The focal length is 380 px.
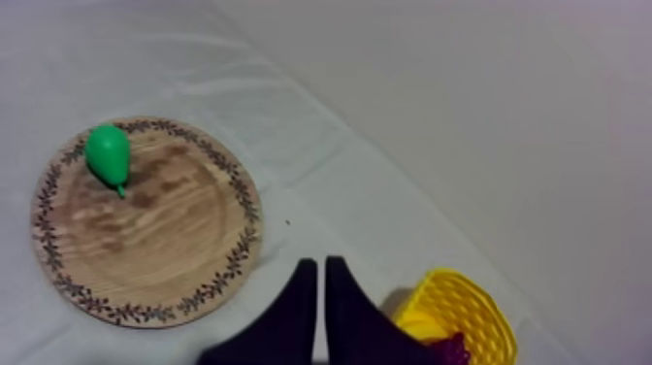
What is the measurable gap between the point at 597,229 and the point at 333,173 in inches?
18.20

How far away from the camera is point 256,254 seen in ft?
1.484

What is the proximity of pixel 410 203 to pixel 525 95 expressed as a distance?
0.867ft

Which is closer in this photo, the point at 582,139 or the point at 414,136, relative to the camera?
the point at 582,139

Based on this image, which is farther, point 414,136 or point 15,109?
point 414,136

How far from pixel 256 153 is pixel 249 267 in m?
0.190

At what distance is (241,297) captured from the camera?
42.4cm

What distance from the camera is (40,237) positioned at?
335mm

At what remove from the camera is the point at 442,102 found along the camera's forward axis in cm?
58.9

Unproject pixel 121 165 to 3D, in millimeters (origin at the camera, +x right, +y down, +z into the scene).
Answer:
(-263, -23, 408)

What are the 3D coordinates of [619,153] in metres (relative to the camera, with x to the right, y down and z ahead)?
(0.437, -0.047, 0.462)

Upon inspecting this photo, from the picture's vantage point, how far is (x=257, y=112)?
0.612 metres

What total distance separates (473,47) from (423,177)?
0.813 ft

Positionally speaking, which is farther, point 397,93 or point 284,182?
point 397,93

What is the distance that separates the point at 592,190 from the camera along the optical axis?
506 millimetres

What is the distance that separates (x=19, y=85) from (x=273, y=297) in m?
0.516

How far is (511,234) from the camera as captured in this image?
618 millimetres

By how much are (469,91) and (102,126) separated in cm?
53.1

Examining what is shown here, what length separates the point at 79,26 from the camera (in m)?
0.547

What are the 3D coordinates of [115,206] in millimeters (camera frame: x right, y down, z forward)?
(-276, 28, 414)

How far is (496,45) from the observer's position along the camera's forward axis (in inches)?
19.86
